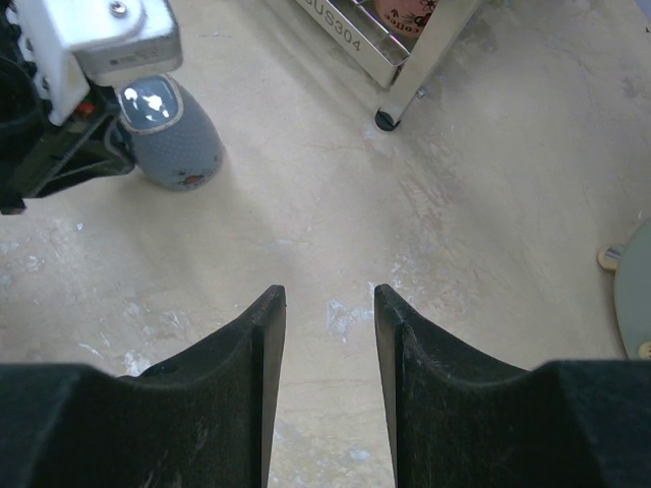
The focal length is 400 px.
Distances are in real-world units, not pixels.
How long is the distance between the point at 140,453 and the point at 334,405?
30.5 cm

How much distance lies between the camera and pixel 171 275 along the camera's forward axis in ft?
1.083

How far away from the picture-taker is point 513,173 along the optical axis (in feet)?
1.253

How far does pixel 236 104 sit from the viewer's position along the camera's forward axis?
35.9 centimetres

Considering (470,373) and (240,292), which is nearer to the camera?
(470,373)

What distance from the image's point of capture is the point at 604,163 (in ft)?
1.300

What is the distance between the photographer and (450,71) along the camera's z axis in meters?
0.391

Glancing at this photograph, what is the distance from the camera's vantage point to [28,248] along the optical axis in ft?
1.050

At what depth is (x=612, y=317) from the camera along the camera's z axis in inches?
14.62

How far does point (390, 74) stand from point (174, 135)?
0.168 metres

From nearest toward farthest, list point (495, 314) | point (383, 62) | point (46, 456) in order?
1. point (46, 456)
2. point (383, 62)
3. point (495, 314)

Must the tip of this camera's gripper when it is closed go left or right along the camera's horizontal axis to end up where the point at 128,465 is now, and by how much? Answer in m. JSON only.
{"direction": "left", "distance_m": 0.021}

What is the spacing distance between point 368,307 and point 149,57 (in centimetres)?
24.7

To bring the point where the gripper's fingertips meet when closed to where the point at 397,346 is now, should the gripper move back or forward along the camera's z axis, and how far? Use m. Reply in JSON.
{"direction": "back", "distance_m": 0.056}

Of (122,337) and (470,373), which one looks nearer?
(470,373)

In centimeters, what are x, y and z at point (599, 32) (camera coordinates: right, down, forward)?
(28.5, -23.2, 42.0)

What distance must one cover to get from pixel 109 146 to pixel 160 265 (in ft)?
0.355

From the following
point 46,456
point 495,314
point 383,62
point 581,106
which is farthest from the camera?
point 581,106

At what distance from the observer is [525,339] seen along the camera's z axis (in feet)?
1.175

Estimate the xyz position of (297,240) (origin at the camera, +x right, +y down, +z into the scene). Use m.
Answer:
(-0.030, -0.008, 0.347)

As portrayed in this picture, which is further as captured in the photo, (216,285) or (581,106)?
(581,106)

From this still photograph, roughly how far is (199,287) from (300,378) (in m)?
0.113

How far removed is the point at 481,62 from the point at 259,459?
1.375 feet

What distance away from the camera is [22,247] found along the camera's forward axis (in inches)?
12.58

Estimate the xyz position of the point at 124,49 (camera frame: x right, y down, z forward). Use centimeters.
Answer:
(-8.3, -8.0, 15.8)

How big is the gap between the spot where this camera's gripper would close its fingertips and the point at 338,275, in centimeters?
19.7

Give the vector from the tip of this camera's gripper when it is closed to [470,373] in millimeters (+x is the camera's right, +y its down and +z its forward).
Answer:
(25, 6, -81)
